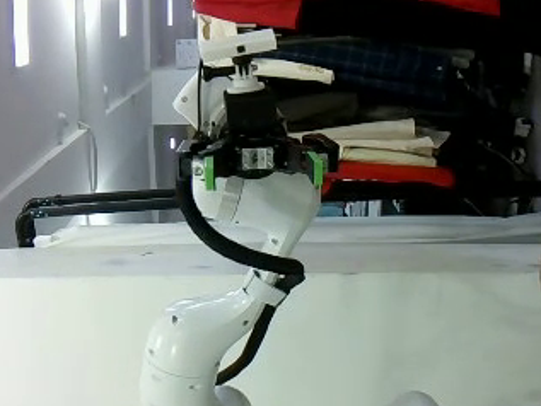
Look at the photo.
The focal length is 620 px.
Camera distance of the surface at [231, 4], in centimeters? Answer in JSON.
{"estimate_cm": 173.3}

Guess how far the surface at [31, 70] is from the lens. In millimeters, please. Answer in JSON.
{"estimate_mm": 3159}

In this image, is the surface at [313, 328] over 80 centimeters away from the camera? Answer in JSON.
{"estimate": true}

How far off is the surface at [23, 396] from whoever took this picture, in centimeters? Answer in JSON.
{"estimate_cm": 203.1}

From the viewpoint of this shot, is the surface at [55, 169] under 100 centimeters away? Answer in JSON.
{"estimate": false}

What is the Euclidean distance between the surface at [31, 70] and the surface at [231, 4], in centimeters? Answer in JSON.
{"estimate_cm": 185.3}

